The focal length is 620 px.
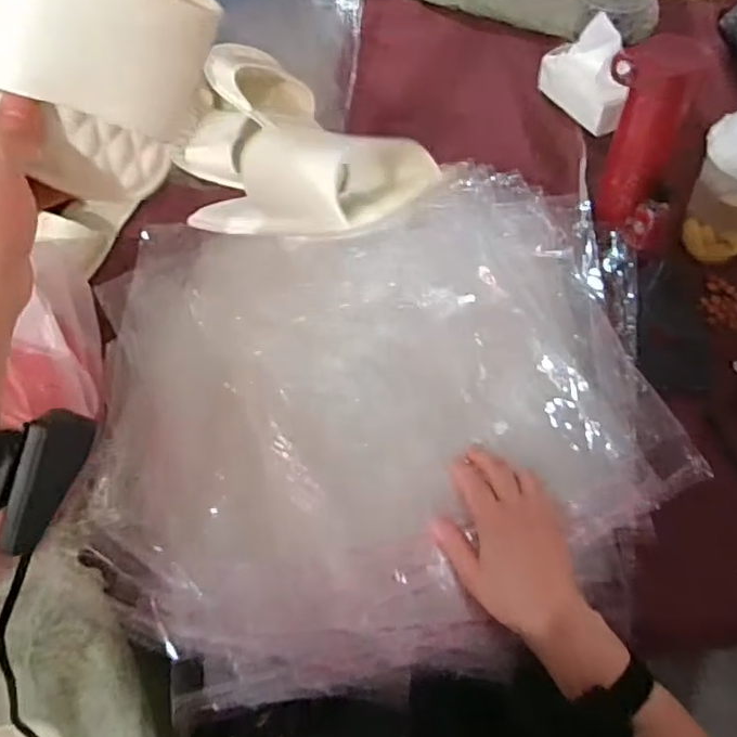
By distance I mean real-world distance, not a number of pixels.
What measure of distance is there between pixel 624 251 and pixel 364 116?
0.44 meters

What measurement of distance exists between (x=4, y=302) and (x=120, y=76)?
0.422ft

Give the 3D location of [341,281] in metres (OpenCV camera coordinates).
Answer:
(-0.027, -0.092, 0.654)

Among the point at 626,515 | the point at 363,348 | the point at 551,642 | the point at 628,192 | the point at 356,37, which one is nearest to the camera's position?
the point at 551,642

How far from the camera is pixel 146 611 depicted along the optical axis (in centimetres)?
51.8

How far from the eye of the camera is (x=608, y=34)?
0.78 m

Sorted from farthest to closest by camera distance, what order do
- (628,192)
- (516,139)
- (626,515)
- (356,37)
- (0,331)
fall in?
(356,37) → (516,139) → (628,192) → (626,515) → (0,331)

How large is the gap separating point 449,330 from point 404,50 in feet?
2.00

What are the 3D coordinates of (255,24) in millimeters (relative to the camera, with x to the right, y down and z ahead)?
(-193, -590, 1044)

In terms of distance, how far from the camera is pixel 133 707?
1.677 ft

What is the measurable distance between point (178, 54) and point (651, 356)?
0.69 m

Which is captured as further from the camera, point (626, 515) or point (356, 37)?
point (356, 37)

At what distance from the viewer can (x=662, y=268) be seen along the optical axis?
0.76m

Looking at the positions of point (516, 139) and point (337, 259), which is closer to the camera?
point (337, 259)

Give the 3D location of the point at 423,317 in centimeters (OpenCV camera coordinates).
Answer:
(5.7, -5.3, 62.9)

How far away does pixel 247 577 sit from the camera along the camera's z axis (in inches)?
20.34

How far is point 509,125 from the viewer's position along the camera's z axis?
32.87 inches

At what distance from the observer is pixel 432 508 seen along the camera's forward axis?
0.54 m

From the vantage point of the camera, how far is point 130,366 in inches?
25.16

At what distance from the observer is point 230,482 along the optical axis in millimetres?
555

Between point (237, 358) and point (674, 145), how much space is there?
50.7cm

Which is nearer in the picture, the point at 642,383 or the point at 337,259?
the point at 642,383

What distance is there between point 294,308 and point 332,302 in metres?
0.04
